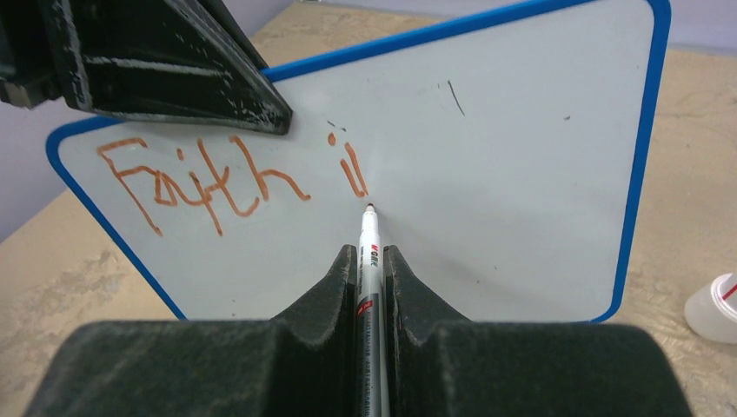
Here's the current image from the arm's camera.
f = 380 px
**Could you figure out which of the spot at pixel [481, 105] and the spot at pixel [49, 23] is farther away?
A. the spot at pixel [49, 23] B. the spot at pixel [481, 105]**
B. the spot at pixel [481, 105]

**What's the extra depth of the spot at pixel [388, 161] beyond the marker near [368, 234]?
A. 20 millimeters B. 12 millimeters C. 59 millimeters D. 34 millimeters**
D. 34 millimeters

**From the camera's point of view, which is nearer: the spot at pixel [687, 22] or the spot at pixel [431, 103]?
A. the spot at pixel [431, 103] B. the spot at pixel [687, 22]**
A. the spot at pixel [431, 103]

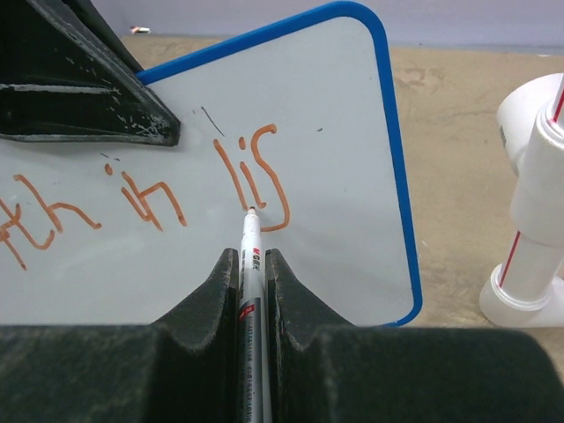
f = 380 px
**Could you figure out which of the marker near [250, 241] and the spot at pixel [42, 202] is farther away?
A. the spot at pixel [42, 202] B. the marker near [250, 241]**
A. the spot at pixel [42, 202]

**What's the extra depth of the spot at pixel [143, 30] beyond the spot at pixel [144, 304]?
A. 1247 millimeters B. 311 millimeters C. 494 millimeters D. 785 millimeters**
C. 494 millimeters

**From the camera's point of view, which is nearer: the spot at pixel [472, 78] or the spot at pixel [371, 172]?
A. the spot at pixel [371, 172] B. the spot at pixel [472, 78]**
A. the spot at pixel [371, 172]

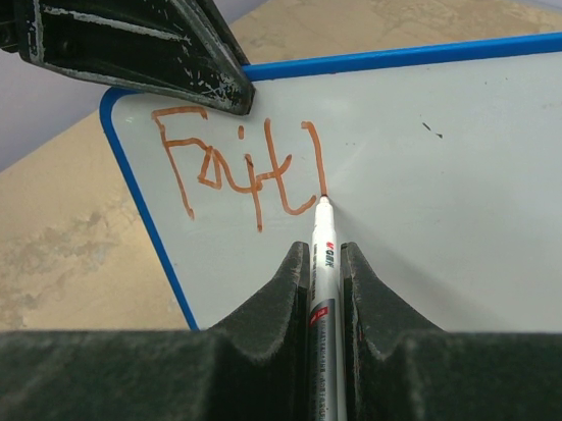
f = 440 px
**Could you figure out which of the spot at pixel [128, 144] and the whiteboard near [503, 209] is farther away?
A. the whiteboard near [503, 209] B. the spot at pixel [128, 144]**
B. the spot at pixel [128, 144]

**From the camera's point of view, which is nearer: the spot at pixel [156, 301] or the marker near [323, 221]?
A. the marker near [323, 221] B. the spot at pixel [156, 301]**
A. the marker near [323, 221]

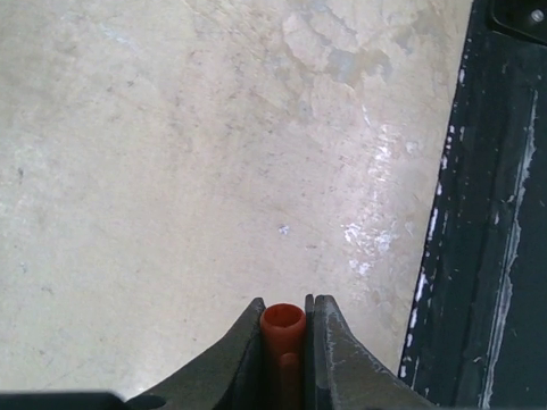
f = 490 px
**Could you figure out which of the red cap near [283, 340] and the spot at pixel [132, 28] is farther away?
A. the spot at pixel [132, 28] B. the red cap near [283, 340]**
A. the spot at pixel [132, 28]

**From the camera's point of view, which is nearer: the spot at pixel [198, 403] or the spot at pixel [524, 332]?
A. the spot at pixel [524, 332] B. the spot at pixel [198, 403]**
B. the spot at pixel [198, 403]

